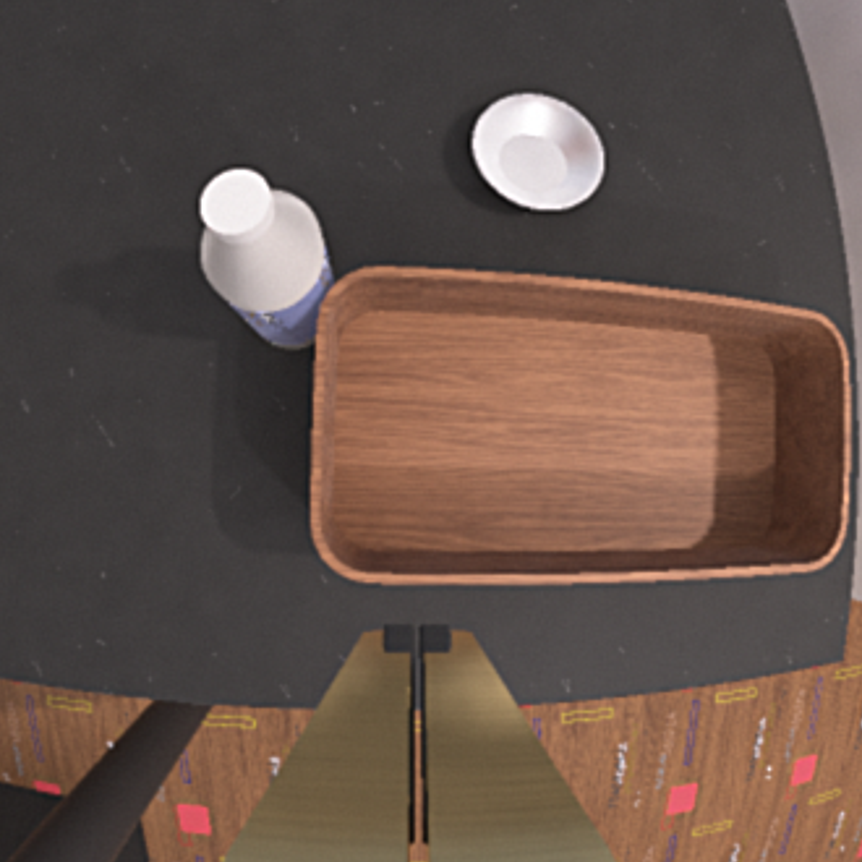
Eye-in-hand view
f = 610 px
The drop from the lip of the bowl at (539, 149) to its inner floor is 2.2 cm.
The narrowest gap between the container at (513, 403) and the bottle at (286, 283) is 0.4 cm.
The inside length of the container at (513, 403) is 34.3 cm.
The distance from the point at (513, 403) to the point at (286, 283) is 19.6 cm.
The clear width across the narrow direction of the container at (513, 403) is 16.4 cm.
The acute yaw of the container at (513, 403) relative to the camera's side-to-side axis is 2 degrees.
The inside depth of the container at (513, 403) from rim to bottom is 8.7 cm.
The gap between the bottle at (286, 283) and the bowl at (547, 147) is 13.0 cm.
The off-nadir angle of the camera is 5 degrees.
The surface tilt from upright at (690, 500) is 90 degrees.
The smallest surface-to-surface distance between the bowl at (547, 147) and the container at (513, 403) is 7.2 cm.
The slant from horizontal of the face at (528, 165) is 0 degrees.
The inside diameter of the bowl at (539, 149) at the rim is 9.4 cm.
